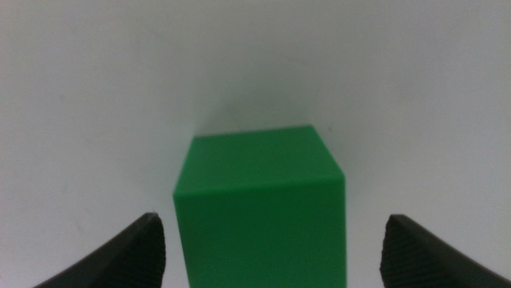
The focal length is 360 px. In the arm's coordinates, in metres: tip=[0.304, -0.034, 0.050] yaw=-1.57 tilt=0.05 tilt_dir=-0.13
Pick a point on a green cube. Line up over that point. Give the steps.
Green cube: pixel (259, 209)
Where the gripper would land: (275, 240)
Error right in the picture ≈ -0.005 m
Error up in the picture ≈ 0.017 m
Picture right, in the arm's axes = (cos(yaw), sin(yaw)) = (cos(-1.57), sin(-1.57)) = (0.001, -1.000)
Picture up, in the arm's axes = (-sin(yaw), cos(yaw)) = (1.000, 0.001)
Move = error right × picture right + error up × picture up = -0.005 × (0.001, -1.000) + 0.017 × (1.000, 0.001) = (0.017, 0.005) m
Target = tip + move = (0.304, -0.034) + (0.017, 0.005) = (0.321, -0.029) m
Length of the move = √(0.017² + 0.005²) = 0.018 m
Lined up before the move (within 0.02 m)? 0.018 < 0.02, so yes
